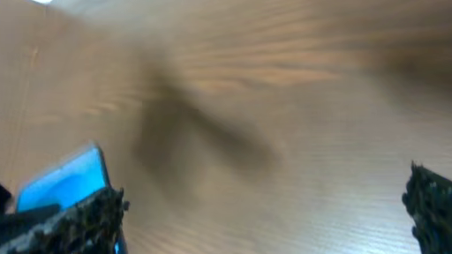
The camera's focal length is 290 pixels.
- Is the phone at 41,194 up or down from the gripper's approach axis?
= down
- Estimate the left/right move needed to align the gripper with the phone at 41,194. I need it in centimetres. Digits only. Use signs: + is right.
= -17.4
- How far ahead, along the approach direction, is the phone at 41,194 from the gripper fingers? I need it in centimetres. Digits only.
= 10.6
